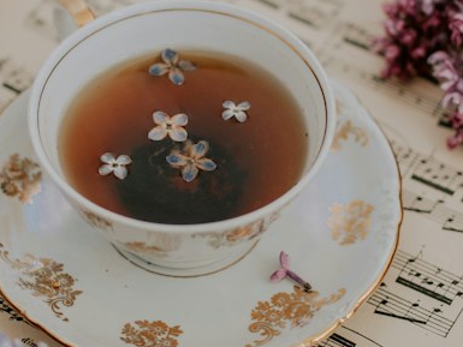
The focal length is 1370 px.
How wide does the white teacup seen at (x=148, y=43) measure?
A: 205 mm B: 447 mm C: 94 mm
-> C
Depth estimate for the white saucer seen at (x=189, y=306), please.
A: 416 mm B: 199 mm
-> A
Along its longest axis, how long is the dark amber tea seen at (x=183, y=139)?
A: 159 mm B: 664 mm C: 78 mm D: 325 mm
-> C
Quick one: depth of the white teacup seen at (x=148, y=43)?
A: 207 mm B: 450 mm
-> B
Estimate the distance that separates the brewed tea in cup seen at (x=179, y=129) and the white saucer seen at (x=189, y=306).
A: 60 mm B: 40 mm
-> A
